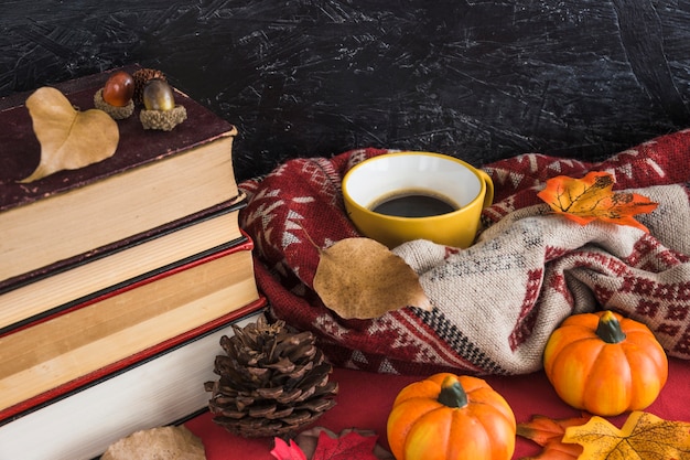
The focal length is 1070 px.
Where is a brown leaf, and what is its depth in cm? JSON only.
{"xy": [366, 280], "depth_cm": 69.1}
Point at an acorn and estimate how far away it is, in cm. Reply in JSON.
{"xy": [160, 107], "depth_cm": 62.3}
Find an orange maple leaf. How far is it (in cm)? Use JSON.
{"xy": [595, 200], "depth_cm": 74.8}
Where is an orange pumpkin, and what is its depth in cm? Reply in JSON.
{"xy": [605, 363], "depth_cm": 66.8}
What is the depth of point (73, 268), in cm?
60.8
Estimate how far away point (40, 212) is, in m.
0.59
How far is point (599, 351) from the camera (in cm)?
67.4
